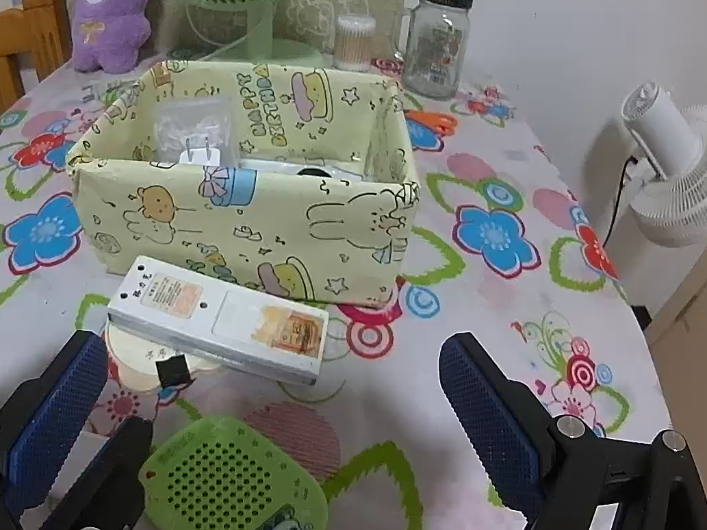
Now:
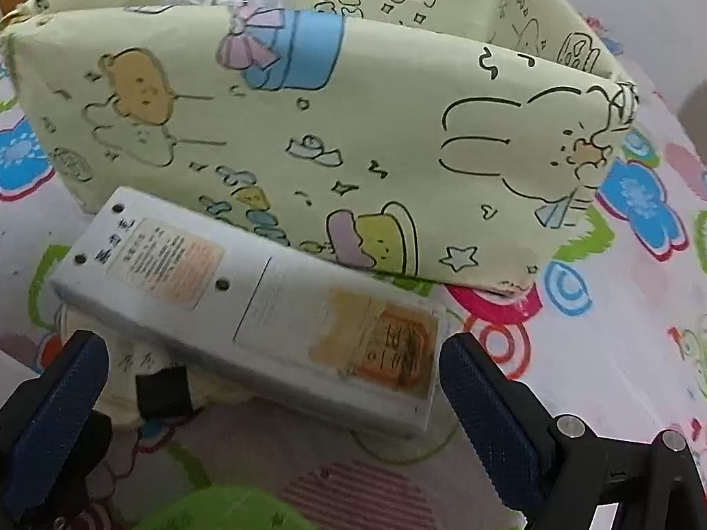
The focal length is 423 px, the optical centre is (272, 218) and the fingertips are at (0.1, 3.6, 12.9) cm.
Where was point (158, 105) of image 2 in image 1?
[167, 212]
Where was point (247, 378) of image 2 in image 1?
[219, 352]
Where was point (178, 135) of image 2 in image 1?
[177, 227]
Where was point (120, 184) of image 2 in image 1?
[140, 254]
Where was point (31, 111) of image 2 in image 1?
[84, 210]
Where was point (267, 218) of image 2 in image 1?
[225, 270]
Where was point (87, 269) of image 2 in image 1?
[129, 301]
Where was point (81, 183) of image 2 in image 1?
[111, 254]
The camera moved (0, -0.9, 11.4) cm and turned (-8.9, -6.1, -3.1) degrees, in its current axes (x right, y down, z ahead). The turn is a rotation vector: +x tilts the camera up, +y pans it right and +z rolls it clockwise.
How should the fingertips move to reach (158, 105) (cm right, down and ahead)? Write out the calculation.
In image 1: (167, 212)
Lens distortion: small
Without the rotation = (167, 212) rotated by (8.9, 6.1, 3.1) degrees = (215, 142)
Shift in x = 215 - 158 = 57 px
Pixels from centre = 215 - 272 = -57 px
Depth = (focal length * move right - pixels from centre * move ahead) / shift = (423 * 0 - (-57) * 11.4) / 57 = (0 - (-649.8)) / 57 = 649.8 / 57 = 11.4 cm
Right of the camera ~ -3.2 cm
Down from the camera ~ -3.2 cm
Offset = (right, down, depth) - fingertips = (-3.2, -3.2, 11.4) - (0.1, 3.6, 12.9) = (-3.3, -6.8, -1.5) cm
Between the fingers? no
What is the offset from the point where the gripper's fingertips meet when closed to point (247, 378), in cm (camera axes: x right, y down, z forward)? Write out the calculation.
In image 1: (219, 352)
Lens distortion: small
Without the rotation = (219, 352) rotated by (8.9, 6.1, 3.1) degrees = (260, 280)
Shift in y = 280 - 378 = -98 px
Pixels from centre = 280 - 218 = 62 px
Depth = (focal length * move down - pixels from centre * move ahead) / shift = (423 * (-0.9) - 62 * 11.4) / (-98) = (-380.7 - 706.8) / (-98) = -1087.5 / (-98) = 11.1 cm
Right of the camera ~ -0.7 cm
Down from the camera ~ 4.4 cm
Offset = (right, down, depth) - fingertips = (-0.7, 4.4, 11.1) - (0.1, 3.6, 12.9) = (-0.8, 0.8, -1.8) cm
Between the fingers? yes
